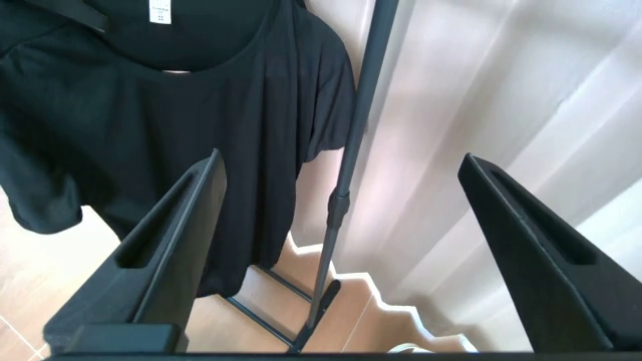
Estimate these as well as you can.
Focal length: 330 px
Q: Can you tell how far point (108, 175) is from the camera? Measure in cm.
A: 47.8 centimeters.
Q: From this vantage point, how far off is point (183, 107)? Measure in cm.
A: 48.1 centimeters.
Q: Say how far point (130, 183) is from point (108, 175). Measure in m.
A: 0.032 meters.
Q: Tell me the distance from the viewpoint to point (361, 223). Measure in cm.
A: 97.3 centimeters.
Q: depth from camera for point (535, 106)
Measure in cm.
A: 52.3 centimeters.
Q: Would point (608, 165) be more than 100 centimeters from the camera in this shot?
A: No.
